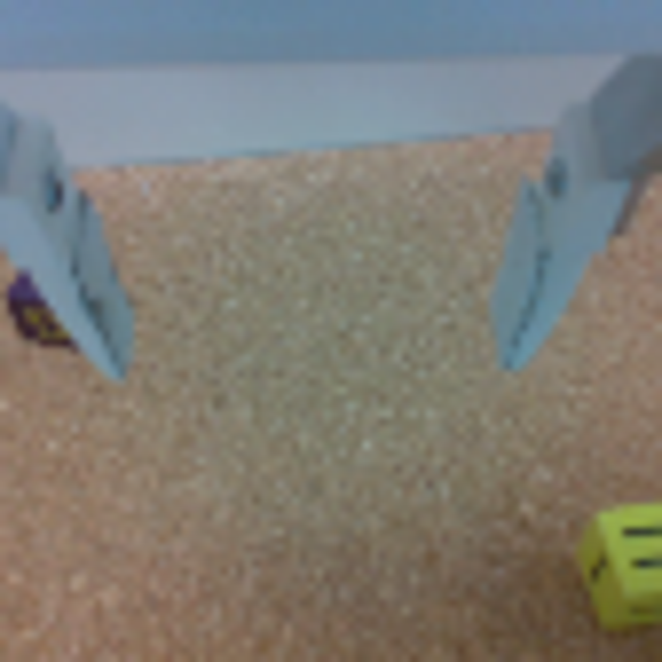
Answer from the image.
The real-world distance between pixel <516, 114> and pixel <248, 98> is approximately 14.7 cm.
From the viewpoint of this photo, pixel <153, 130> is 45.5 cm away.
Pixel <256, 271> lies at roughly 41.9 cm from the camera.
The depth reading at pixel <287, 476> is 34.9 cm.
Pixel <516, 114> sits 45.8 cm from the camera.
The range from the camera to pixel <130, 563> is 32.6 cm.
